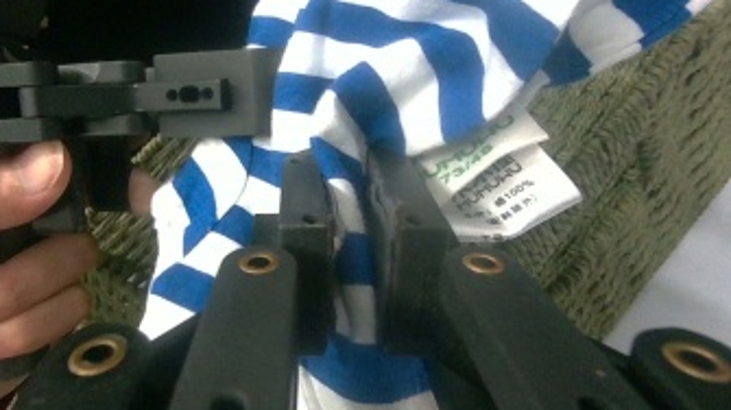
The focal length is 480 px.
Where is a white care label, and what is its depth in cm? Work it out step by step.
Location: (500, 186)
Edges: (474, 136), (525, 229)
Size in the image = sqrt((525 - 474)^2 + (229 - 136)^2) = 106 px
Physical size: about 2.2 cm
Depth = focal length * physical size / size in the image = 480 * 2.2 / 106 = 10.0 cm
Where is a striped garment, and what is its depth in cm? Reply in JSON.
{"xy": [433, 3], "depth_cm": 8.9}
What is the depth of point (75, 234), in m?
0.161
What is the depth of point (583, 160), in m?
0.163
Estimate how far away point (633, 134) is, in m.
0.167
